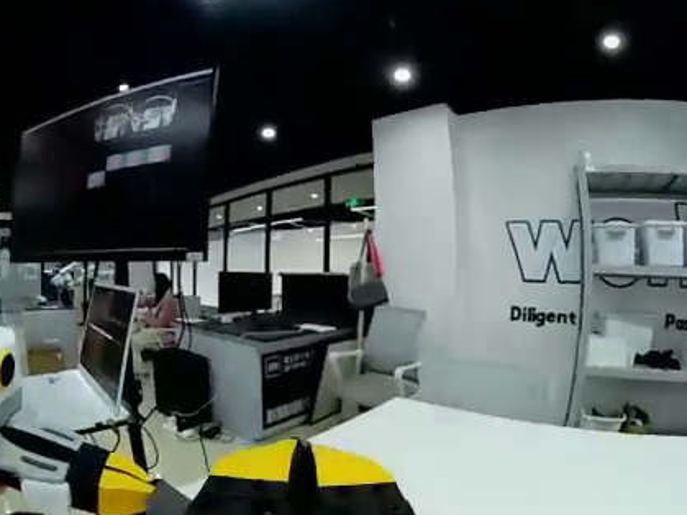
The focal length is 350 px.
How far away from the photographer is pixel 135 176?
538 millimetres

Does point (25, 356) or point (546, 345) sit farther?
point (25, 356)

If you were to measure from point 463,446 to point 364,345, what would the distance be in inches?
74.26

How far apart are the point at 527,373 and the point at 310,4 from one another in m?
2.451

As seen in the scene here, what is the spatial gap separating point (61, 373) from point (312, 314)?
2944 millimetres

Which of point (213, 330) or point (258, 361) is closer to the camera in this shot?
point (258, 361)

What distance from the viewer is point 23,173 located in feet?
1.840

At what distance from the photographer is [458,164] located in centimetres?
258.3

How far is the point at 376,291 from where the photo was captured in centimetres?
262.1

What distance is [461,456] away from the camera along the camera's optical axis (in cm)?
67.0

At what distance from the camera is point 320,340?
8.053 feet

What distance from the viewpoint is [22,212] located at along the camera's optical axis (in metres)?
0.559

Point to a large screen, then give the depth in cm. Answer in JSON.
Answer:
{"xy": [113, 168], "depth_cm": 54.1}

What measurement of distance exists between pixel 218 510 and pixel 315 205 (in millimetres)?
4161

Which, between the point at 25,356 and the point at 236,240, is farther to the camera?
the point at 236,240

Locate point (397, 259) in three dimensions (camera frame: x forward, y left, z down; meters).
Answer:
(2.684, -0.424, 0.017)

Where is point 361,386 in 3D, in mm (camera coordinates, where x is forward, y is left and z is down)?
(2104, -129, 817)

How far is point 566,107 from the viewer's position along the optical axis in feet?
7.048
